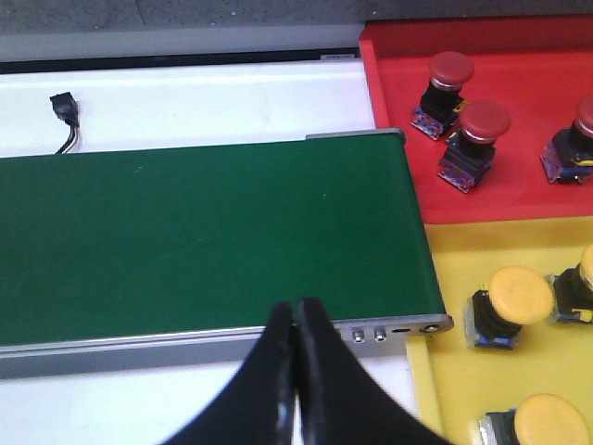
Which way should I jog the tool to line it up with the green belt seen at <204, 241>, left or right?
For the green belt seen at <204, 241>, it's left.

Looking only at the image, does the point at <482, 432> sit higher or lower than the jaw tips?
The point at <482, 432> is lower in the image.

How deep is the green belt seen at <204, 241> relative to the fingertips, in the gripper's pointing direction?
The green belt seen at <204, 241> is 189 millimeters ahead.

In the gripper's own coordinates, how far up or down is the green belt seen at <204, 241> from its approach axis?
The up/down move of the end effector in its own frame that lines it up with the green belt seen at <204, 241> is 59 millimeters down.

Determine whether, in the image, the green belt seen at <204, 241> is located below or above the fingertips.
In the image, the green belt seen at <204, 241> is above the fingertips.

